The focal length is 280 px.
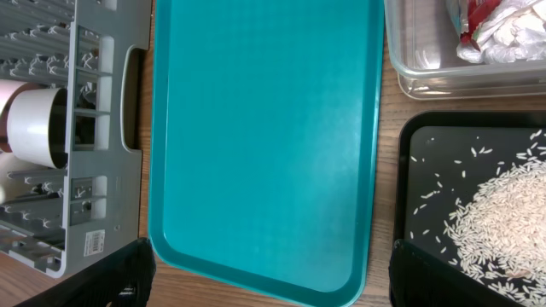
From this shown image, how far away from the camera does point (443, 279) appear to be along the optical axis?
66 millimetres

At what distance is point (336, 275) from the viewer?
30.2cm

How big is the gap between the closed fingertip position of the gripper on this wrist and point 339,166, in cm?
21.8

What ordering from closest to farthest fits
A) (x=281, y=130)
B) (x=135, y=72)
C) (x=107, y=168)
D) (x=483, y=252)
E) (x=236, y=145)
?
1. (x=483, y=252)
2. (x=281, y=130)
3. (x=236, y=145)
4. (x=107, y=168)
5. (x=135, y=72)

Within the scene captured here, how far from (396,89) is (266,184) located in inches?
6.94

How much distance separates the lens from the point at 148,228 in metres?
0.40

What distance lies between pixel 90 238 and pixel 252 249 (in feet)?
0.72

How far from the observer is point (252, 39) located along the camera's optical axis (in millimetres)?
341

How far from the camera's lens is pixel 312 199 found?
0.31 meters

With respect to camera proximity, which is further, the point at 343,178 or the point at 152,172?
the point at 152,172

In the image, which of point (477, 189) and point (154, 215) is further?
point (154, 215)

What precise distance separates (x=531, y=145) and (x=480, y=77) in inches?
3.88

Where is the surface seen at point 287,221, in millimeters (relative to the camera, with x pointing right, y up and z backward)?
(20, -81, -326)

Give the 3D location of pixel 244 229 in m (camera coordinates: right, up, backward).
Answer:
(-0.033, -0.098, -0.350)

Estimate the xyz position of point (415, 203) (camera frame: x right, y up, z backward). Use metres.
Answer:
(0.141, -0.050, -0.268)

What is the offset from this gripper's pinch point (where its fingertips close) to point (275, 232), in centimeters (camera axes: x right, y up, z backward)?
(0.6, -6.1, -23.8)

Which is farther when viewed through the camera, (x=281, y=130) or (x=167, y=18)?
(x=167, y=18)

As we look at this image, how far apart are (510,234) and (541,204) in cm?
3.4

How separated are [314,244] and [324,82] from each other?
181 mm

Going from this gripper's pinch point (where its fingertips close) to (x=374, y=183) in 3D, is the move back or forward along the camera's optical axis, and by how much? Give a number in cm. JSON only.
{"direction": "forward", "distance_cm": 18.8}

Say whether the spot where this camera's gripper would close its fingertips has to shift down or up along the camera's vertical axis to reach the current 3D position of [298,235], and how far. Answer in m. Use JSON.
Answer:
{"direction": "down", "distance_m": 0.062}

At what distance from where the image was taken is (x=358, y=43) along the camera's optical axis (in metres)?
0.29

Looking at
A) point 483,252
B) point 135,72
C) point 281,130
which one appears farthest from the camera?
point 135,72

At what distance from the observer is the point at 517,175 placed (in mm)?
234

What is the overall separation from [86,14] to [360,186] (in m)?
0.39

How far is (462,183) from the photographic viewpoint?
251 millimetres

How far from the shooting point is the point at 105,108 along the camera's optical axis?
377 mm
